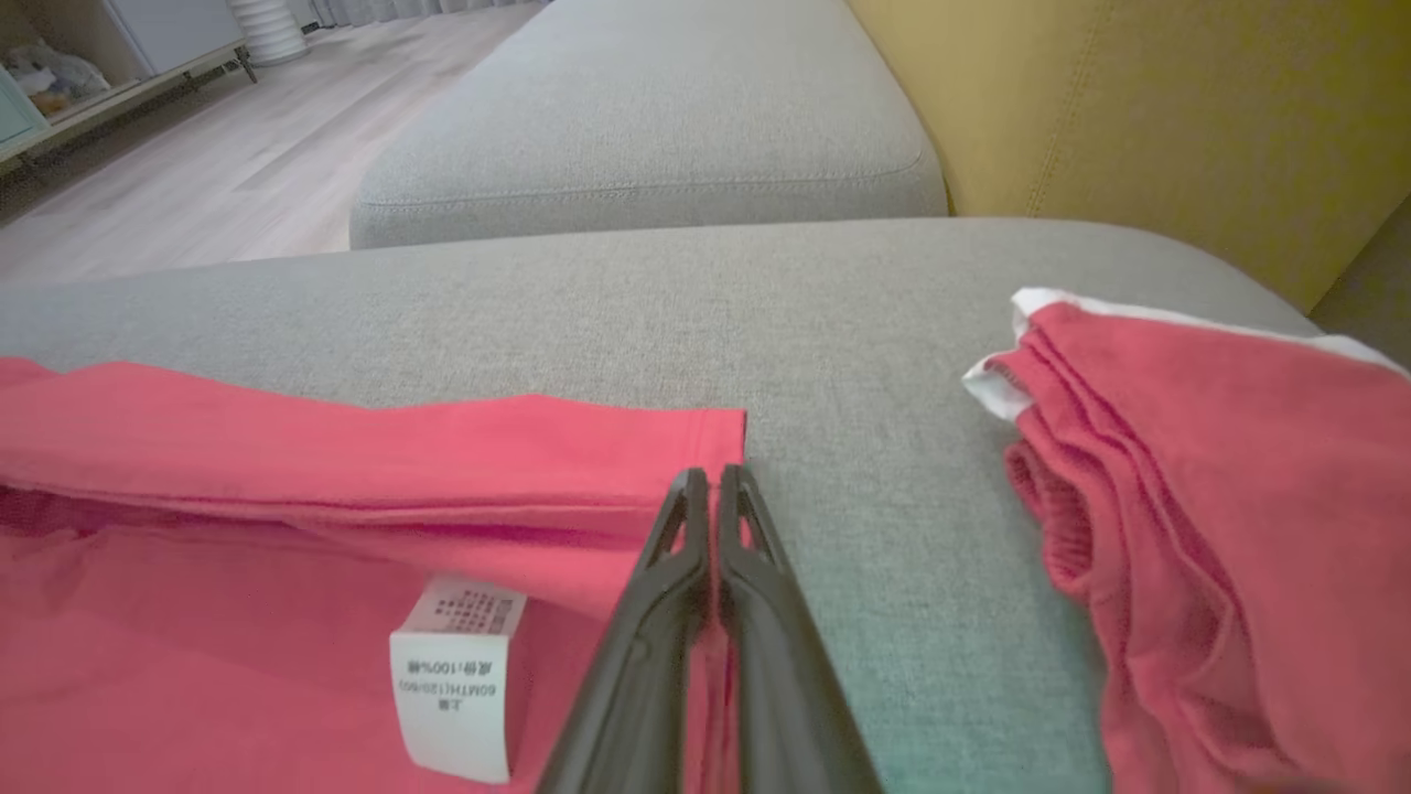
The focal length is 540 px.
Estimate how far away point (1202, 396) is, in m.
0.141
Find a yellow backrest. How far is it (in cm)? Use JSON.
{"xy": [1197, 119], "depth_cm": 33.1}
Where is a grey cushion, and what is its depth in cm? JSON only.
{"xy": [654, 114], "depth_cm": 47.8}
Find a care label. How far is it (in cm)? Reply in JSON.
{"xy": [453, 641], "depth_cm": 11.5}
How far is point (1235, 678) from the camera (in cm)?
9.9
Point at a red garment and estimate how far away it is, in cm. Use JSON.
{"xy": [233, 519], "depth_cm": 15.7}
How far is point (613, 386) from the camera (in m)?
0.207
